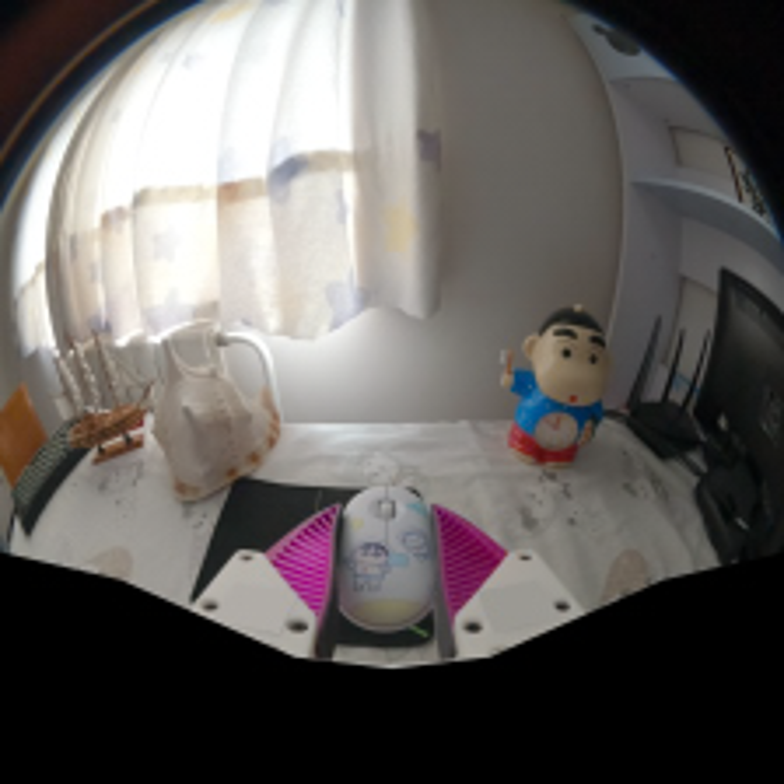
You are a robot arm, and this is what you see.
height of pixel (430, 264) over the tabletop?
23.0 centimetres.
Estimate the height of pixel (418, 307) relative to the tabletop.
14.6 centimetres.
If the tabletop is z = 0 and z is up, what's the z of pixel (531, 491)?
0.0 centimetres.
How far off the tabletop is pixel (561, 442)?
4.8 centimetres.
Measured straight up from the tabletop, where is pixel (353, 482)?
0.0 centimetres.
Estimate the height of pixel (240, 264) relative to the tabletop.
24.4 centimetres.
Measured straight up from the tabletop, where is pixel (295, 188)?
37.1 centimetres.
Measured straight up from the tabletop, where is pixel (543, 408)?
9.1 centimetres.
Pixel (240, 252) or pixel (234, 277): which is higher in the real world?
Pixel (240, 252).
